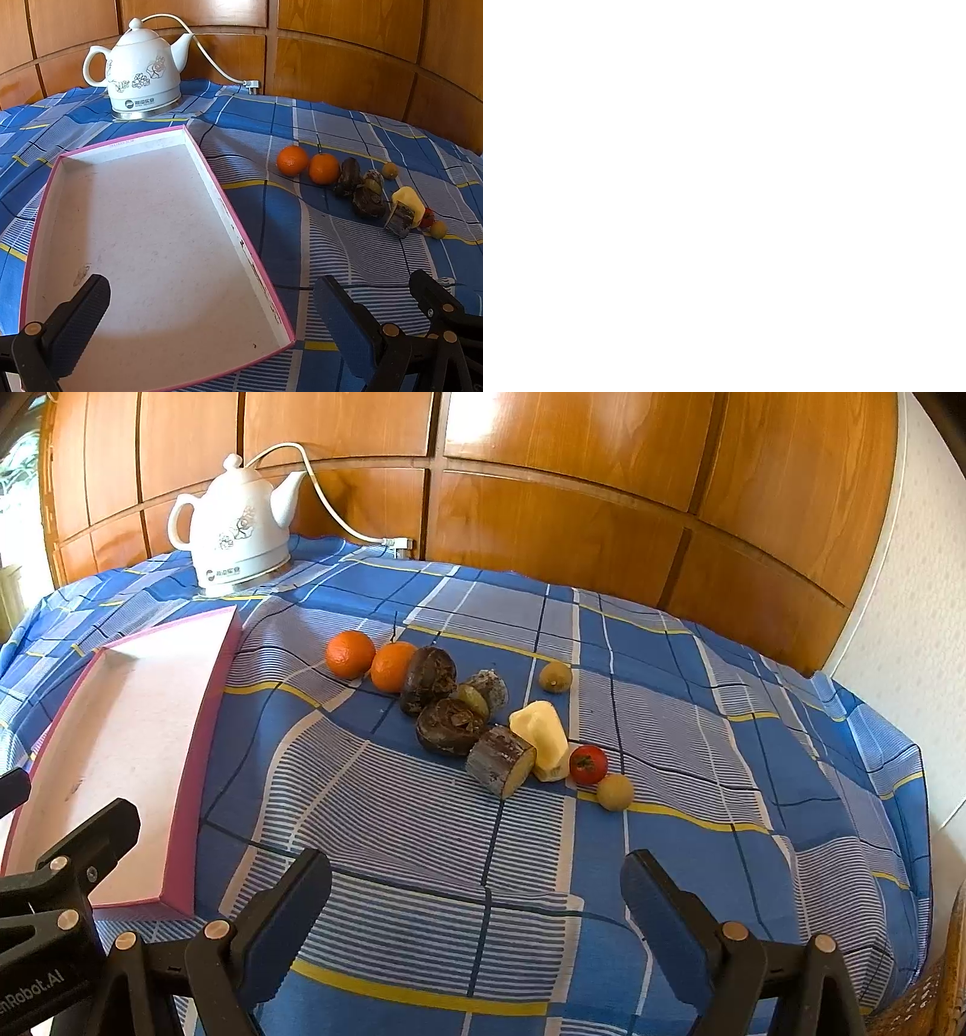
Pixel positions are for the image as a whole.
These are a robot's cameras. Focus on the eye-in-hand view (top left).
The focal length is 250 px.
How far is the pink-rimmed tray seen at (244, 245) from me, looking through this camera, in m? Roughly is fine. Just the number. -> 0.19
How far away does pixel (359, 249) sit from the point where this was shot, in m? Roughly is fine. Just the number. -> 0.22
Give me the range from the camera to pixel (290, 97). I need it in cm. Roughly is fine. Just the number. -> 57
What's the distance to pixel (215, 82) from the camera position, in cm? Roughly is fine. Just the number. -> 57
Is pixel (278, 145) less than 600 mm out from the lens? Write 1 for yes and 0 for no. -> 1
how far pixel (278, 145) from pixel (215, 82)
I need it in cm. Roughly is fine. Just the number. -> 32
